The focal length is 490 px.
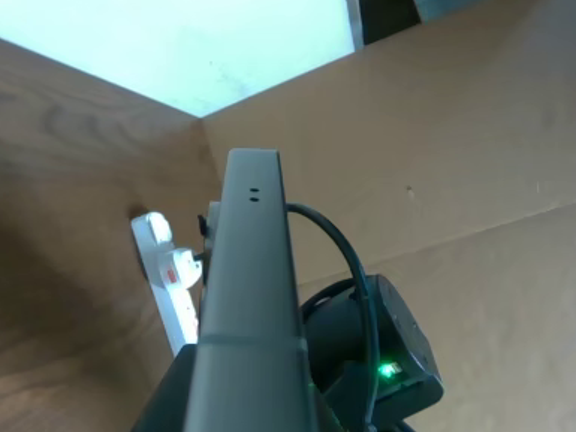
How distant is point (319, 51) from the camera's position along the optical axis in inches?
36.50

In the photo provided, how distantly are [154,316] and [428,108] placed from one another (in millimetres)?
652

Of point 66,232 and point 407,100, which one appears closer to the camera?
point 66,232

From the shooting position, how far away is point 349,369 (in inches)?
9.12

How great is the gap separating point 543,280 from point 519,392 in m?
0.204

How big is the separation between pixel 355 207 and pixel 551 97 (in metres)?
0.398

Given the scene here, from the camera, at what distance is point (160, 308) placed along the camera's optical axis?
62.6 cm

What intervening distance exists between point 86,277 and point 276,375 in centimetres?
48.0

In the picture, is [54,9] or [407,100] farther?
[407,100]

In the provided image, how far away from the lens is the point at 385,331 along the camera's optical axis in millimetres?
240

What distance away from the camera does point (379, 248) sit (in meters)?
0.981

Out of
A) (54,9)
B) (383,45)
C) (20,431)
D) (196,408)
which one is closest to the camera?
(196,408)

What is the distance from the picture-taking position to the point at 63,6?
468 millimetres

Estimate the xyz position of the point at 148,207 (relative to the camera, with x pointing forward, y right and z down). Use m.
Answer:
(0.695, -0.204, -0.013)

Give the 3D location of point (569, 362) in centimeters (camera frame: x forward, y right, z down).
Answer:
(89.6, 48.3, 25.3)

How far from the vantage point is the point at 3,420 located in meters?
0.346

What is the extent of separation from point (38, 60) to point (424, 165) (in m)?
0.702

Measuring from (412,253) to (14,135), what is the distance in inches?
28.99

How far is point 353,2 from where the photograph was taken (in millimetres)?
750

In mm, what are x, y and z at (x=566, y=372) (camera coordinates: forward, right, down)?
(896, 479, 272)

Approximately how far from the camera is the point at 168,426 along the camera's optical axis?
2.46 inches

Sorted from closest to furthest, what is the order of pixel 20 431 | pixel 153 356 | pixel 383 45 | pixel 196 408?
pixel 196 408 → pixel 20 431 → pixel 153 356 → pixel 383 45

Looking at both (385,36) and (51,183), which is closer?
(51,183)
